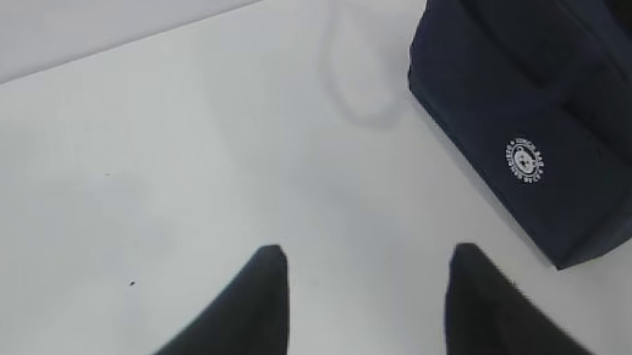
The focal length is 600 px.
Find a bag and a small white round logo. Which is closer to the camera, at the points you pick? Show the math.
Bag: pixel (581, 48), depth ≈ 34.6 cm
Small white round logo: pixel (523, 157), depth ≈ 43.0 cm
Depths: 34.6 < 43.0
Answer: bag
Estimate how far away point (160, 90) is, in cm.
55.6
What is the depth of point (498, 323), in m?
0.087
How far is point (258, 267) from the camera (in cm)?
10.6
